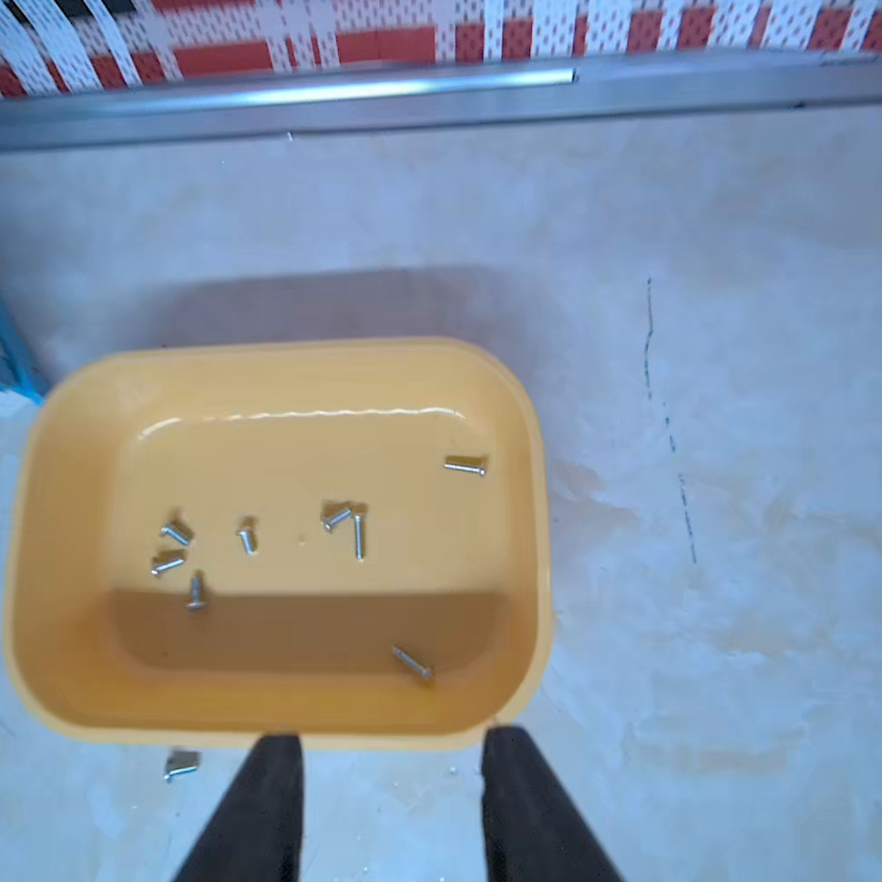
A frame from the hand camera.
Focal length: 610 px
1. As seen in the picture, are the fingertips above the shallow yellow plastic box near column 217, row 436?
no
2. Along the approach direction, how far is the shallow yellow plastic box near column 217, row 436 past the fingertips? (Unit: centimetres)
24.8
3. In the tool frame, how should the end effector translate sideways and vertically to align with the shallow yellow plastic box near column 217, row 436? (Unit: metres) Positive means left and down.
[0.096, 0.070]
